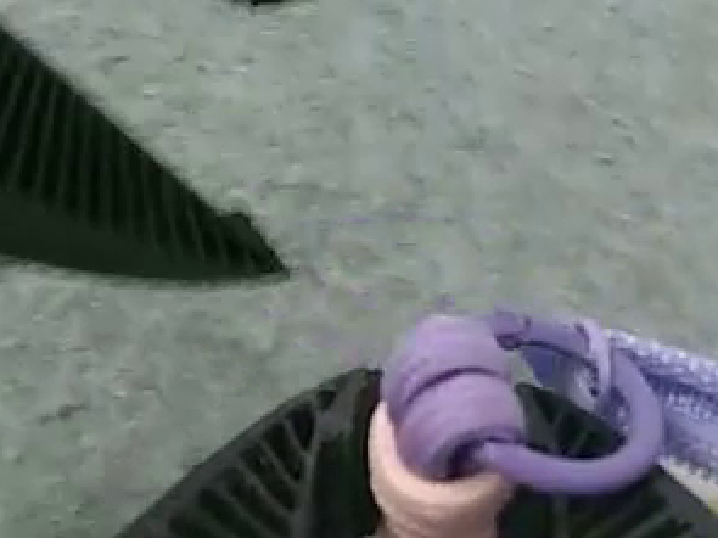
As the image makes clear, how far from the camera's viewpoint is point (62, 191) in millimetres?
150

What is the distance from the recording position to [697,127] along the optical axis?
416 mm

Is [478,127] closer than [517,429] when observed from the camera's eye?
No

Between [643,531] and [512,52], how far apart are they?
36.8cm

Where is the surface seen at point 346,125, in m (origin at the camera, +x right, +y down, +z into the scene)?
(-0.005, -0.054, 0.416)

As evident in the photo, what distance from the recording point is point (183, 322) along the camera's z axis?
0.36 m

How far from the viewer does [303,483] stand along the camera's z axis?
0.364 ft

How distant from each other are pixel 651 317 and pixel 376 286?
0.09 m

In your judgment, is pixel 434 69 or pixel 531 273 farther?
pixel 434 69

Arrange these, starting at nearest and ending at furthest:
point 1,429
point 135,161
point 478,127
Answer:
point 135,161 < point 1,429 < point 478,127

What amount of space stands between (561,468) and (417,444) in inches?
0.58

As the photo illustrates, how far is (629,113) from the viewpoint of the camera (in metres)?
0.42

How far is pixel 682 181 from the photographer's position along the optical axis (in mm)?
397

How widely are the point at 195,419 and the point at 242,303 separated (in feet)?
0.14

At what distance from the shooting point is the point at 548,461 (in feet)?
0.36

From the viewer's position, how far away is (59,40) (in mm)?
448

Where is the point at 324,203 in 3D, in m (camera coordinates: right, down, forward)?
(-0.012, -0.023, 0.389)

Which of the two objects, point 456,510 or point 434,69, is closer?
point 456,510

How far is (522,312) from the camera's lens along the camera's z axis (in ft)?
1.17

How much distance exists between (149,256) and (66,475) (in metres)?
0.18

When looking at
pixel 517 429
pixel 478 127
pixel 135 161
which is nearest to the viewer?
pixel 517 429

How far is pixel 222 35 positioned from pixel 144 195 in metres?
0.30

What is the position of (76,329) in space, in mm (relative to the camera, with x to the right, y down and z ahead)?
(-85, 18, 354)
